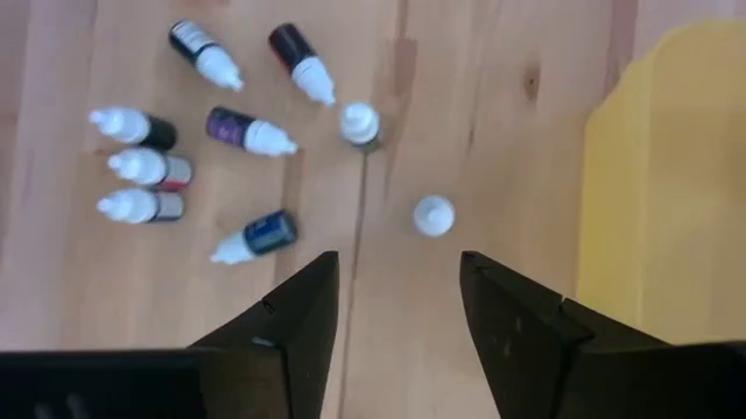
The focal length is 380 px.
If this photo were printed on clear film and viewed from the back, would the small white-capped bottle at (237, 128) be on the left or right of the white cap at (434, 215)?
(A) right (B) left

(A) right

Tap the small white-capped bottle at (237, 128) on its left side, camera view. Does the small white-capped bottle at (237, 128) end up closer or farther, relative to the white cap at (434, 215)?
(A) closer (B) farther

(A) closer

